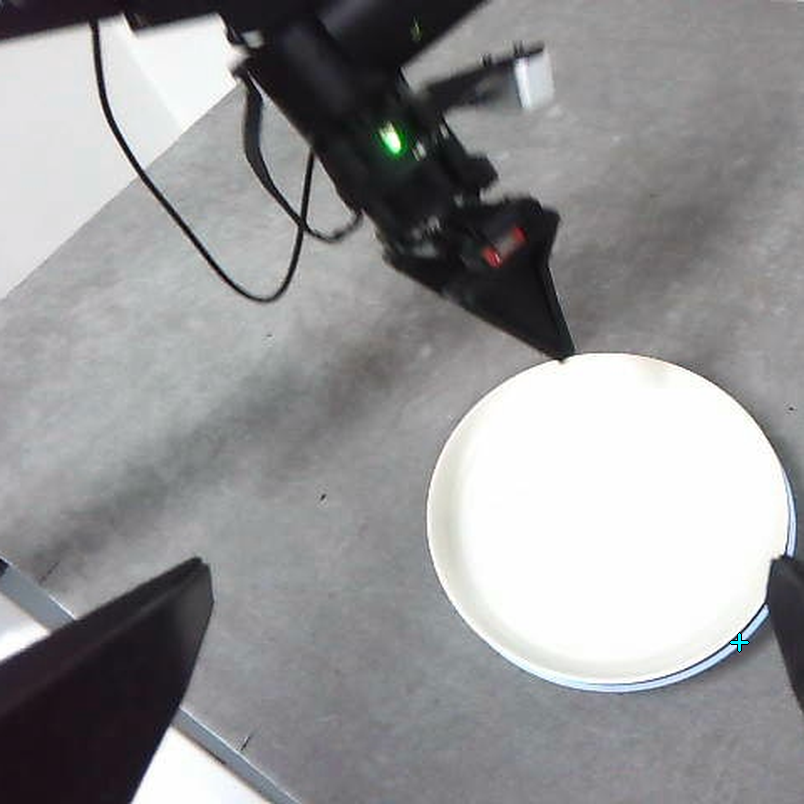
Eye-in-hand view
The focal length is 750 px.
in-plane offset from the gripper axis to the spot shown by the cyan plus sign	Right by 12.7 centimeters, down by 18.3 centimeters.
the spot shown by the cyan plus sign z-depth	38.6 centimeters.
